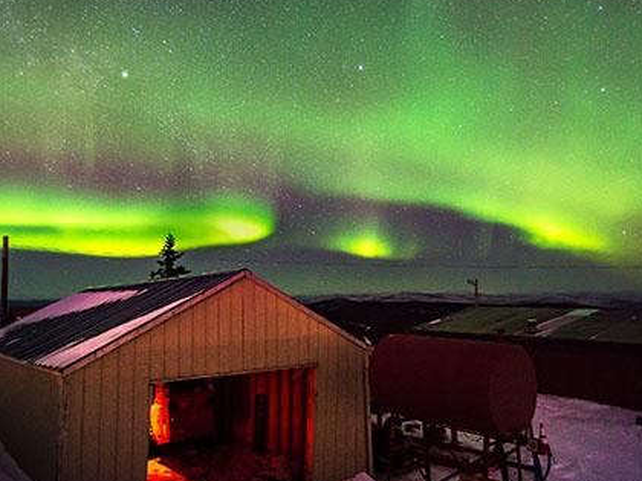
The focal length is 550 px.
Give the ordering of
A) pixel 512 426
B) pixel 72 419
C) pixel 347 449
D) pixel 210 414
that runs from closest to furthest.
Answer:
pixel 72 419 → pixel 512 426 → pixel 347 449 → pixel 210 414

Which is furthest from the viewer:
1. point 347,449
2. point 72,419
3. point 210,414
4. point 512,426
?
point 210,414

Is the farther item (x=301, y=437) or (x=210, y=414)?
(x=210, y=414)

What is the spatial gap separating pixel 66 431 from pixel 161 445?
7.99 m

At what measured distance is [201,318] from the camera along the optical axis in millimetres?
12351

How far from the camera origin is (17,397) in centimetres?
1294

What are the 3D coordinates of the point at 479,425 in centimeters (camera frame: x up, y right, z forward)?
(-406, 343, 1207)

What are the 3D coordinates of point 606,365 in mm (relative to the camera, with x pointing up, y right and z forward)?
(-5975, 13380, 26551)

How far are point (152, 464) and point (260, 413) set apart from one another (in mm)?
3621

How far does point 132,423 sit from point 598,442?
16860 millimetres

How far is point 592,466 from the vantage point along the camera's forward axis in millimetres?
16990

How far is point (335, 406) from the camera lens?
14.6m

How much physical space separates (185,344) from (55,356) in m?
2.85

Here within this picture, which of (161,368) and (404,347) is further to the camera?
(404,347)

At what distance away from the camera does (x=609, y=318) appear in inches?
1260

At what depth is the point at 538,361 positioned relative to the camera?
29.1m

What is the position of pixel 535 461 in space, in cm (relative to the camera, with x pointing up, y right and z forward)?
(-499, 478, 1244)

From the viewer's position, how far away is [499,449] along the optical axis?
1253 cm

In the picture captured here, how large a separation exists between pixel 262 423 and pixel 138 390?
6453mm

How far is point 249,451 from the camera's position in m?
16.9

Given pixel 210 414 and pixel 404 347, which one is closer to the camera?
pixel 404 347

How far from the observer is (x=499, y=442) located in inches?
487

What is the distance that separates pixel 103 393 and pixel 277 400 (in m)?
6.65
